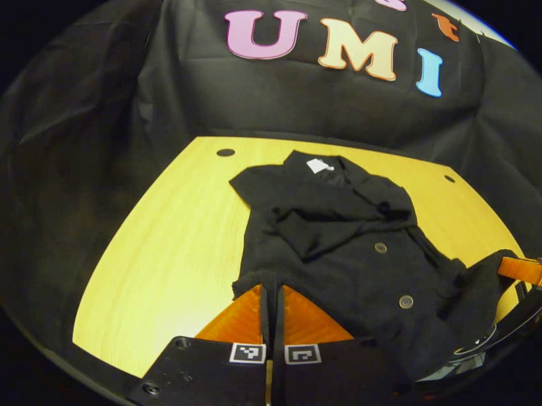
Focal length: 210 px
Q: I'd like the distance from the camera to pixel <394, 201>. Tell me briefly.
A: The camera is 0.301 meters from pixel <394, 201>.
Q: Does pixel <367, 298> sit beyond the 0.1 meters mark from the camera?
A: yes
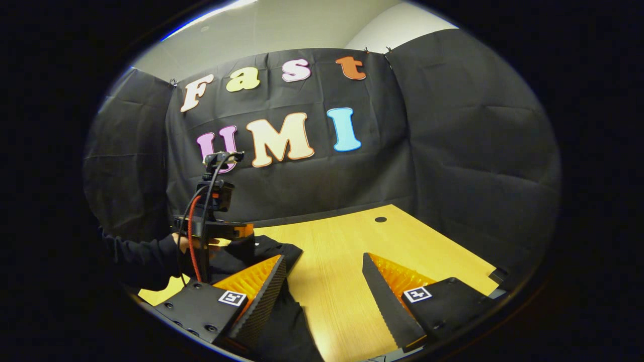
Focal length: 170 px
Q: I'd like the distance from the camera to pixel <303, 282>. Tell me briefly.
A: The camera is 0.363 meters from pixel <303, 282>.
Q: Does pixel <368, 231> sit beyond the 0.95 meters mark from the camera?
A: no
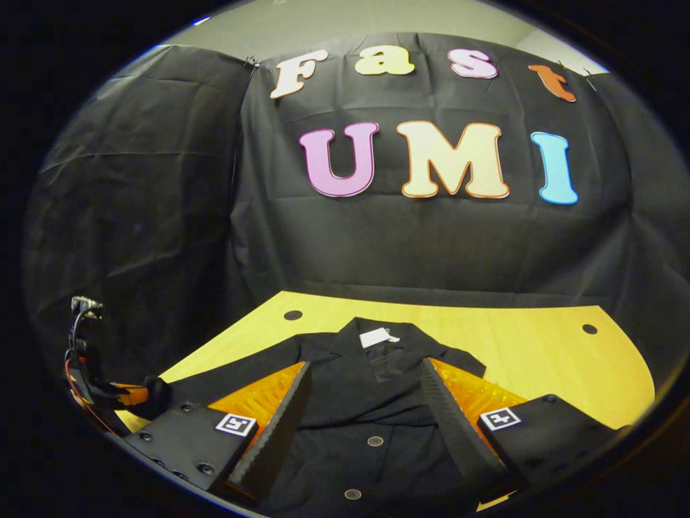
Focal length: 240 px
Q: I'd like the distance from the camera to pixel <539, 338>. Tell me briefly.
A: The camera is 0.350 meters from pixel <539, 338>.
Q: Does pixel <195, 306> sit beyond the 1.4 meters mark from the camera?
A: no
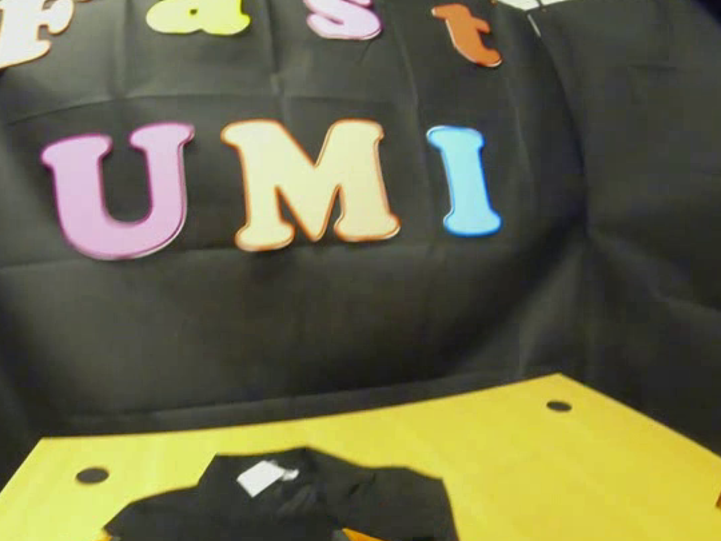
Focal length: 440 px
Q: I'd like the distance from the camera to pixel <423, 249>. Tell me briefly.
A: The camera is 0.908 meters from pixel <423, 249>.
Q: Does pixel <99, 498> sit beyond the 0.16 meters mark from the camera?
A: yes
